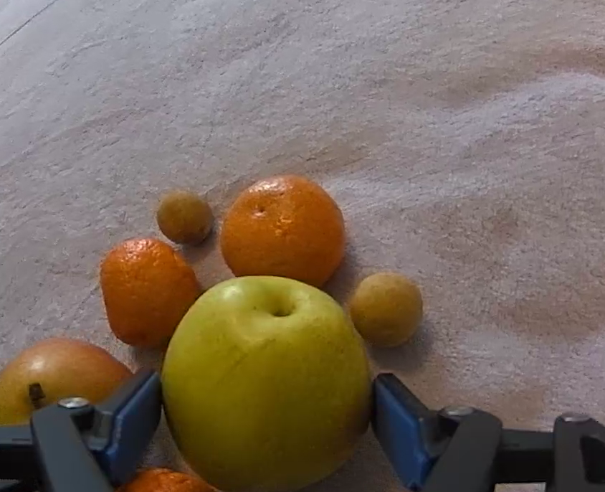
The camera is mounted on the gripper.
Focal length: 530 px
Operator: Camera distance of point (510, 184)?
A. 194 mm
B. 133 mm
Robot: A
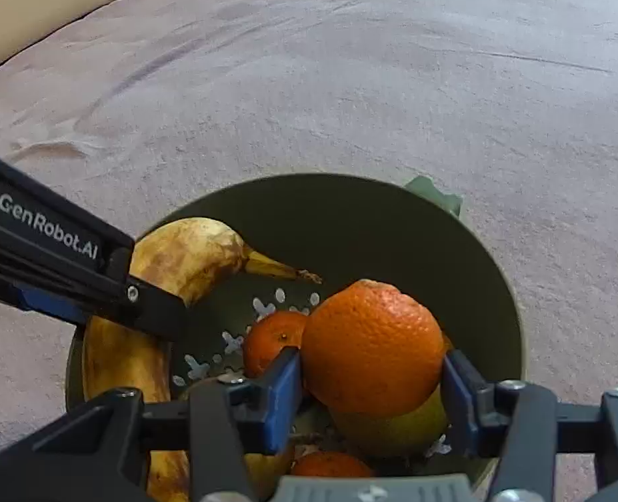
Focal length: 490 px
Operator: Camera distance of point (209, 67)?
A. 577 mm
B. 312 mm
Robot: A
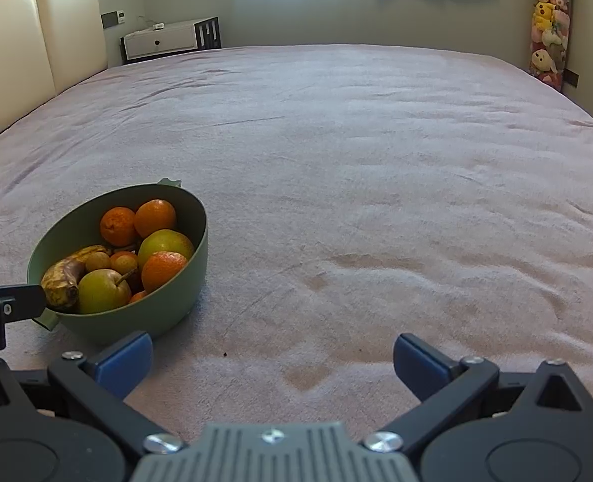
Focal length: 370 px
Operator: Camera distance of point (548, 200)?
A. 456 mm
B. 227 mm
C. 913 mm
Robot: A
